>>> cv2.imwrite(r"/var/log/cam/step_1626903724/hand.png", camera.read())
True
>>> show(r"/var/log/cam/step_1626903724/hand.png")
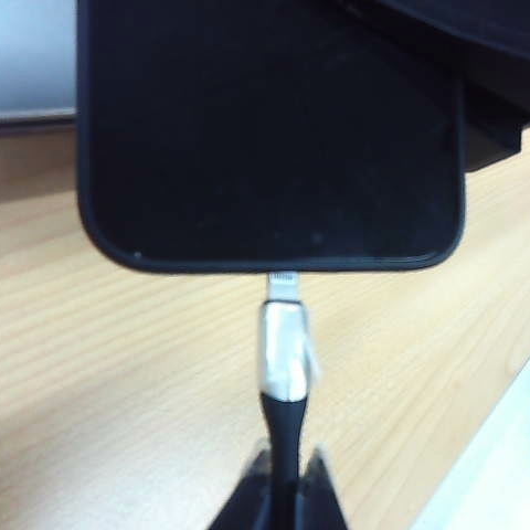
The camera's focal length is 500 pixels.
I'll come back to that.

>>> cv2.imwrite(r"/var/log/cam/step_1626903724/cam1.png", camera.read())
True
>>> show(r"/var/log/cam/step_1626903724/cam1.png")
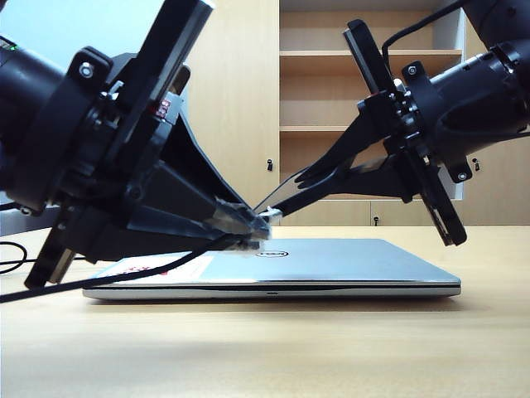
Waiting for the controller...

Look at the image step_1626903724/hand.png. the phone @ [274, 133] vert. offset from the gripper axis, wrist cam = Up 6 cm
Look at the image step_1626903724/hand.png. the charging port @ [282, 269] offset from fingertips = Left 0 cm, up 3 cm and forward 1 cm
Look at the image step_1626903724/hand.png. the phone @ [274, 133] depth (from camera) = 9 cm
